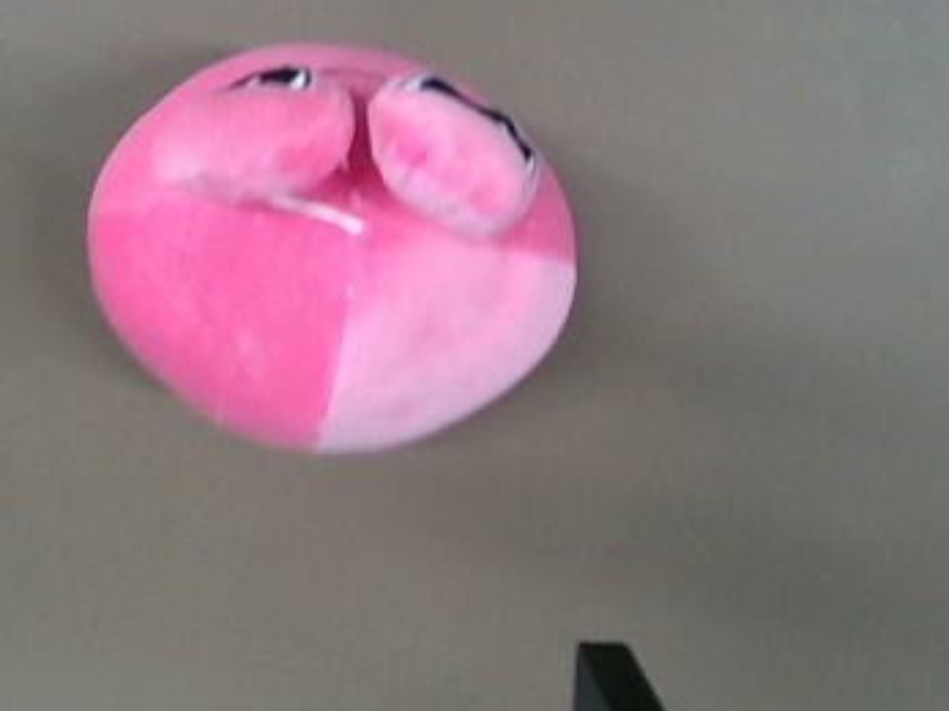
The horizontal and vertical correction to target the toy at (335, 239) is 0.01 meters right and 0.05 meters up.
In camera coordinates, the toy at (335, 239) has a depth of 0.34 meters.
